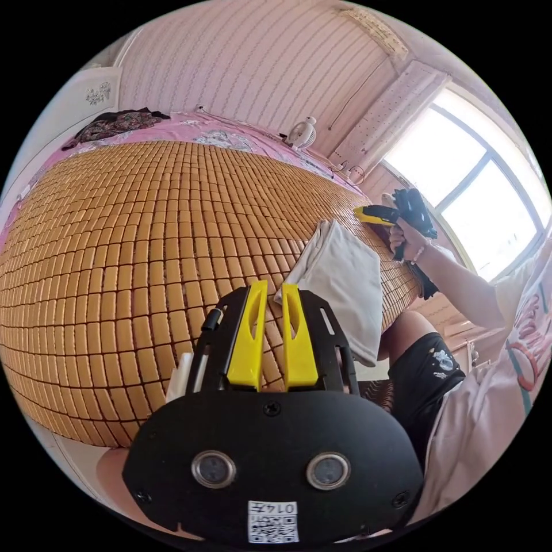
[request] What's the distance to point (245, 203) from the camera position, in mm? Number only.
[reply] 444
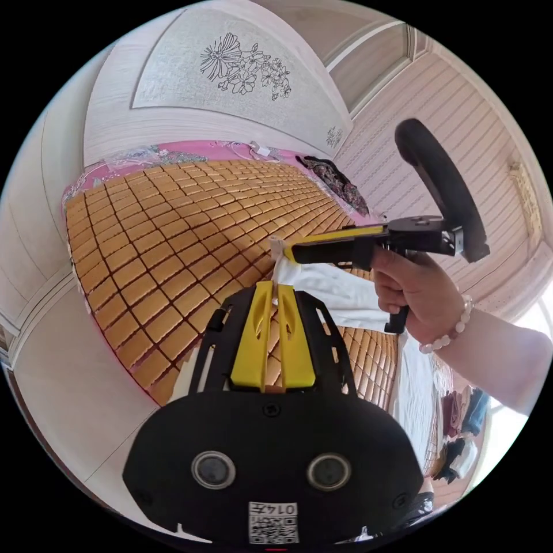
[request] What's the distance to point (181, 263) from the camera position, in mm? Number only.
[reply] 220
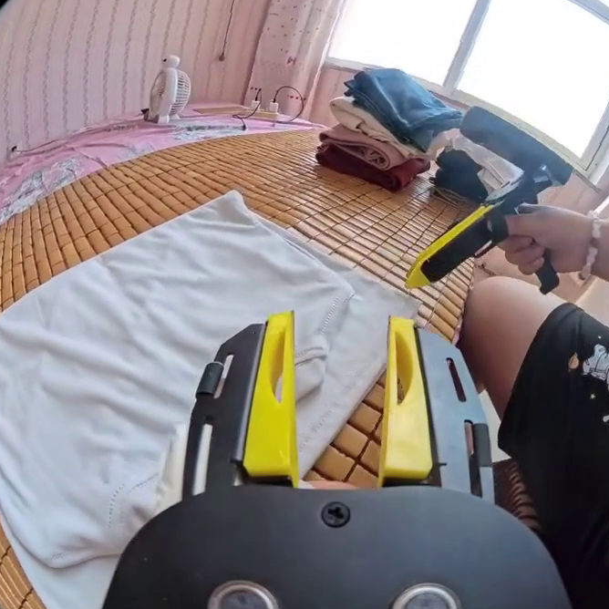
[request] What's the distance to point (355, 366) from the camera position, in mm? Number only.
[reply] 288
